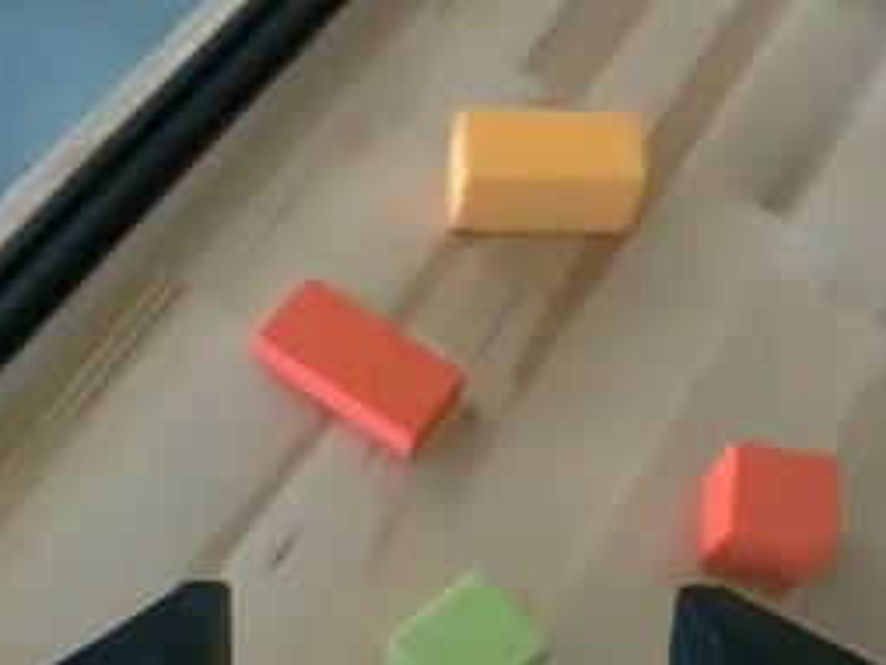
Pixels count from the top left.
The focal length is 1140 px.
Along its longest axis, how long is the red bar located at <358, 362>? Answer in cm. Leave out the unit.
6.6
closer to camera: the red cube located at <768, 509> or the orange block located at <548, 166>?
red cube
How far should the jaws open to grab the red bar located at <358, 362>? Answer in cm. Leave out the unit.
3.4
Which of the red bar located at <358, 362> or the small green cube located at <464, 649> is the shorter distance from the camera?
small green cube
